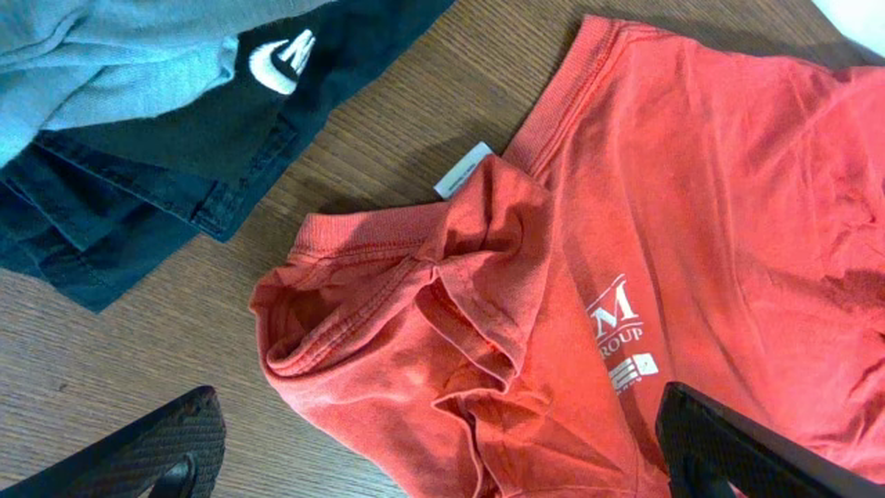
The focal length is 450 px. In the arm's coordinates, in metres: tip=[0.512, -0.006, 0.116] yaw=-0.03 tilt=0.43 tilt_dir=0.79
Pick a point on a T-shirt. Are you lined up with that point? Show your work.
T-shirt: at (646, 255)
Where the gripper would land: (370, 296)
Offset right in the picture ≈ 0.159 m
Offset up in the picture ≈ 0.009 m
Picture right, in the arm's axes = (cos(yaw), sin(yaw)) = (cos(-0.03), sin(-0.03)) = (1.000, -0.030)
Picture up, in the arm's axes = (-sin(yaw), cos(yaw)) = (0.030, 1.000)
Move = offset right × picture right + offset up × picture up = 0.159 × (1.000, -0.030) + 0.009 × (0.030, 1.000) = (0.159, 0.004) m
Goal = tip + move = (0.512, -0.006) + (0.159, 0.004) = (0.671, -0.002) m
Distance to move = √(0.159² + 0.004²) = 0.159 m
Lined up (within 0.02 m)? 0.159 ≥ 0.02, so no
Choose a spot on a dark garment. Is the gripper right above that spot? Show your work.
Dark garment: at (103, 212)
Where the gripper would land: (370, 296)
Offset right in the picture ≈ -0.093 m
Offset up in the picture ≈ 0.036 m
Picture right, in the arm's axes = (cos(yaw), sin(yaw)) = (cos(-0.03), sin(-0.03)) = (1.000, -0.030)
Picture up, in the arm's axes = (-sin(yaw), cos(yaw)) = (0.030, 1.000)
Move = offset right × picture right + offset up × picture up = -0.093 × (1.000, -0.030) + 0.036 × (0.030, 1.000) = (-0.092, 0.039) m
Goal = tip + move = (0.512, -0.006) + (-0.092, 0.039) = (0.420, 0.033) m
Distance to move = √((-0.092)² + 0.039²) = 0.100 m
Lined up (within 0.02 m)? 0.100 ≥ 0.02, so no
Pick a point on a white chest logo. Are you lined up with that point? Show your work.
White chest logo: at (271, 78)
Where the gripper would land: (370, 296)
Offset right in the picture ≈ -0.034 m
Offset up in the picture ≈ 0.081 m
Picture right, in the arm's axes = (cos(yaw), sin(yaw)) = (cos(-0.03), sin(-0.03)) = (1.000, -0.030)
Picture up, in the arm's axes = (-sin(yaw), cos(yaw)) = (0.030, 1.000)
Move = offset right × picture right + offset up × picture up = -0.034 × (1.000, -0.030) + 0.081 × (0.030, 1.000) = (-0.032, 0.082) m
Goal = tip + move = (0.512, -0.006) + (-0.032, 0.082) = (0.480, 0.076) m
Distance to move = √((-0.032)² + 0.082²) = 0.088 m
Lined up (within 0.02 m)? 0.088 ≥ 0.02, so no
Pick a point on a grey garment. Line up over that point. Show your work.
Grey garment: at (108, 61)
Where the gripper would land: (370, 296)
Offset right in the picture ≈ -0.072 m
Offset up in the picture ≈ 0.078 m
Picture right, in the arm's axes = (cos(yaw), sin(yaw)) = (cos(-0.03), sin(-0.03)) = (1.000, -0.030)
Picture up, in the arm's axes = (-sin(yaw), cos(yaw)) = (0.030, 1.000)
Move = offset right × picture right + offset up × picture up = -0.072 × (1.000, -0.030) + 0.078 × (0.030, 1.000) = (-0.070, 0.080) m
Goal = tip + move = (0.512, -0.006) + (-0.070, 0.080) = (0.442, 0.074) m
Distance to move = √((-0.070)² + 0.080²) = 0.106 m
Lined up before the move (within 0.02 m)? 0.106 ≥ 0.02, so no
